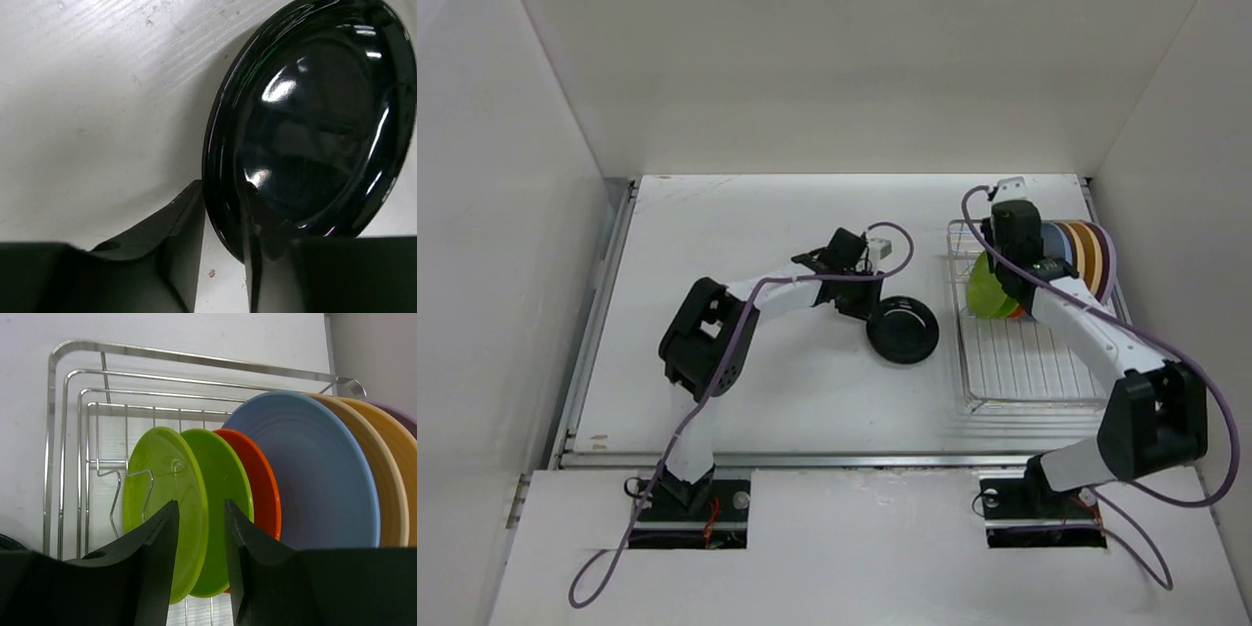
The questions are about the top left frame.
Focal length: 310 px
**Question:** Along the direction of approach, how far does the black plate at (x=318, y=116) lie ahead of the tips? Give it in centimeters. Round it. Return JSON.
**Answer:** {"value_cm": 4}

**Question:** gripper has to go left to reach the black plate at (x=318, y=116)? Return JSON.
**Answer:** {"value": false}

